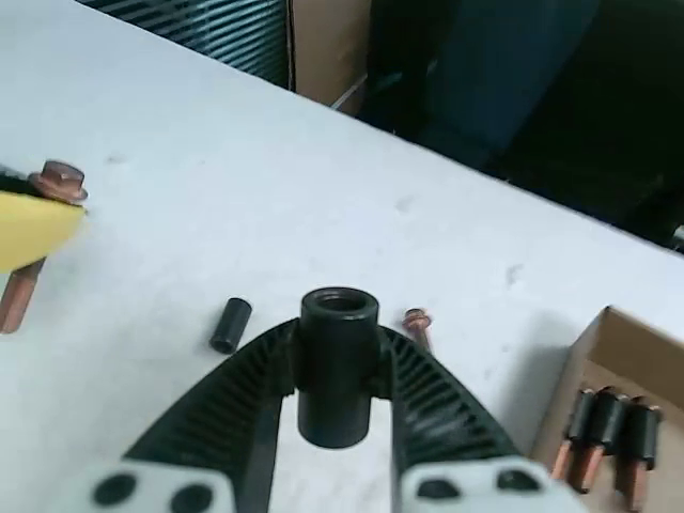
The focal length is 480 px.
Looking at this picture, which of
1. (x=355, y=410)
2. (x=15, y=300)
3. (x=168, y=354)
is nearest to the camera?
(x=355, y=410)

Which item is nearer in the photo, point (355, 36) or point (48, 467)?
point (48, 467)

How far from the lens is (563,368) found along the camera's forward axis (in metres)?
0.325

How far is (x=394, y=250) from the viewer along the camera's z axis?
0.383m

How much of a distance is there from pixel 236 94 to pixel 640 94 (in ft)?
1.446

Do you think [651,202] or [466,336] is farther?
[651,202]

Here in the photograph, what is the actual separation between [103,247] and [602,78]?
523 millimetres

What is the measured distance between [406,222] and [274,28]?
804 millimetres

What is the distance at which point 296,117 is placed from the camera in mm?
504

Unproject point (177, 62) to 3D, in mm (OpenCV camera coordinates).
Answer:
(-198, -219, 547)

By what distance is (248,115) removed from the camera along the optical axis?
492mm

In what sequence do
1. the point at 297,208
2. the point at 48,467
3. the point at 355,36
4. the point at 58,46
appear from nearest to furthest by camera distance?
the point at 48,467
the point at 297,208
the point at 58,46
the point at 355,36

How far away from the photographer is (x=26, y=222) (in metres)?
0.165

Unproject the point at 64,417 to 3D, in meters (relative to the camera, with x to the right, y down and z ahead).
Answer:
(-0.155, 0.086, 0.260)

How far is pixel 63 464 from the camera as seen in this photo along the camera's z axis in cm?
24.4

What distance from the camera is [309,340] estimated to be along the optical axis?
120 mm

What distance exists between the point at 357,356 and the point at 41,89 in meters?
0.497

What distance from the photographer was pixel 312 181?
43.2 cm

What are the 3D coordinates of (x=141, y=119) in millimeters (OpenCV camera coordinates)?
(-201, -131, 459)

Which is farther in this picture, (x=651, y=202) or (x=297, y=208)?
(x=651, y=202)

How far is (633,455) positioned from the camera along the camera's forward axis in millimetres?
273

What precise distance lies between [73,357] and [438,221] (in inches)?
11.23

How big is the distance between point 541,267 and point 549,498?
343 millimetres
